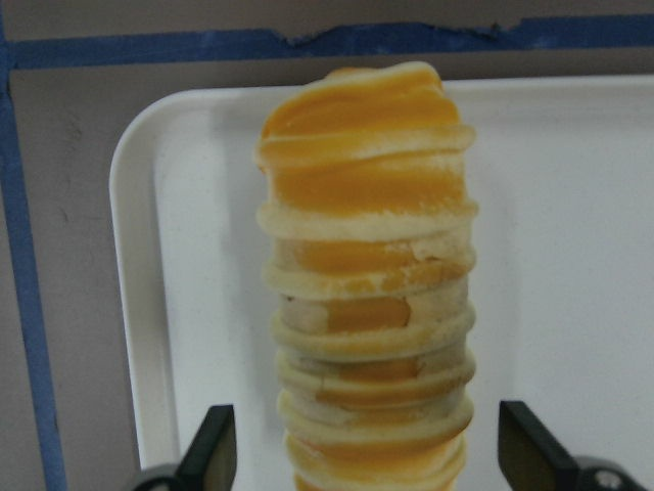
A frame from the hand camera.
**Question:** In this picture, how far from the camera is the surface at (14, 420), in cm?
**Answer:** Roughly 20.4 cm.

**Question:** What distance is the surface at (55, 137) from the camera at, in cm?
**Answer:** Maybe 17.7 cm.

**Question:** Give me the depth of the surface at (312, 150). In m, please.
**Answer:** Somewhere near 0.126 m.

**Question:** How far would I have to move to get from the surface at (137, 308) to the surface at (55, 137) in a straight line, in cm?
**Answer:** Straight line: 7.1 cm.

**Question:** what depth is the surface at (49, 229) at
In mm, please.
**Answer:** About 185 mm.

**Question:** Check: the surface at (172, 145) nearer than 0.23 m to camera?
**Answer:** Yes

